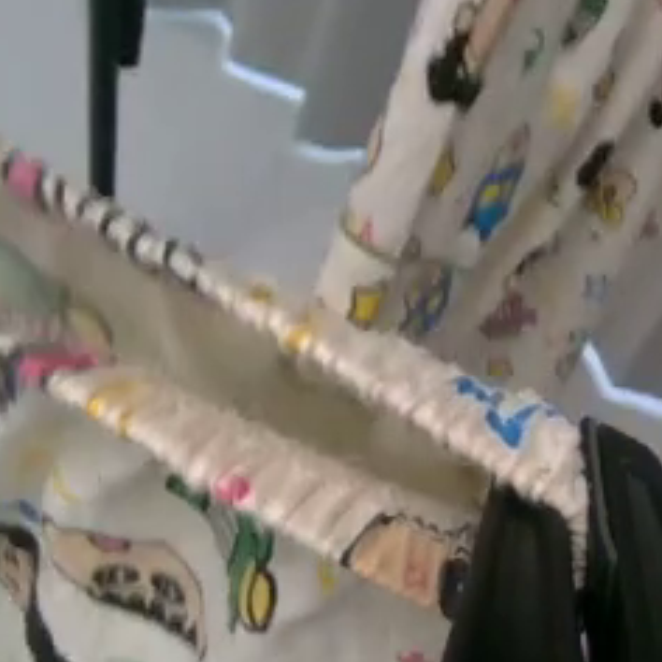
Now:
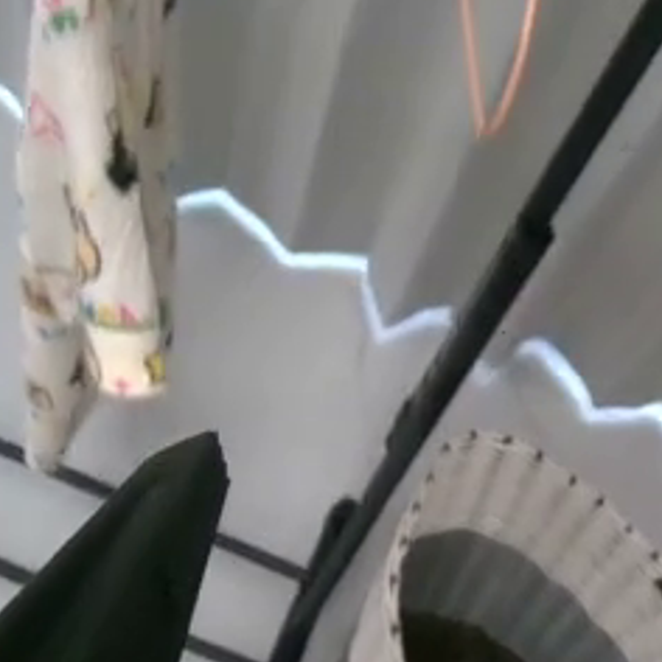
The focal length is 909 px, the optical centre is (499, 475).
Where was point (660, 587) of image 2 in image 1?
out of view
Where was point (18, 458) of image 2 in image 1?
hidden
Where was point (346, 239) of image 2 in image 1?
out of view
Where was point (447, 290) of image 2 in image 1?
out of view
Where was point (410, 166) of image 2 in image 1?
out of view
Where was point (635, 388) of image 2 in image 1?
out of view
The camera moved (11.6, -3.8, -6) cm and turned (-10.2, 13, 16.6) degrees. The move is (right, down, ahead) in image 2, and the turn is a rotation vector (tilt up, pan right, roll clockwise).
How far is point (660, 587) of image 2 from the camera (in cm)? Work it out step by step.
Same point in image 1: out of view, so can't triangulate
Estimated depth ≈ 88.5 cm
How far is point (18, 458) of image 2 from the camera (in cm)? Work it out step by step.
Same point in image 1: hidden, so can't triangulate
Estimated depth ≈ 112.4 cm
